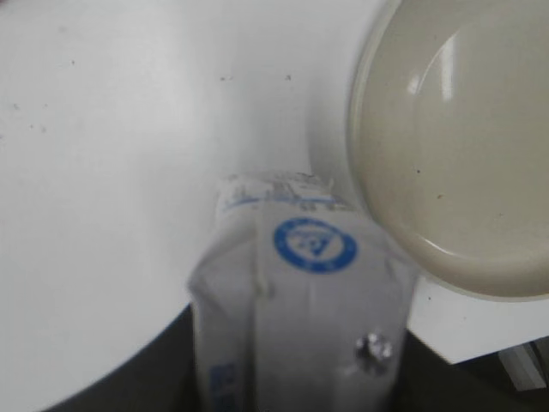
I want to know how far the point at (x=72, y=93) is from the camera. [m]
Its depth is about 0.179 m.

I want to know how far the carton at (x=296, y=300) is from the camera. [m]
Its depth is about 0.074 m.

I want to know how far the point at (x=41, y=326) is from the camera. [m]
Its depth is about 0.202 m.

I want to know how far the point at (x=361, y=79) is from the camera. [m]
Its depth is about 0.186 m.

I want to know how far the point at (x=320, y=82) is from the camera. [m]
Its depth is about 0.190 m.

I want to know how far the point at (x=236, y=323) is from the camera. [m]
Its depth is about 0.075 m.

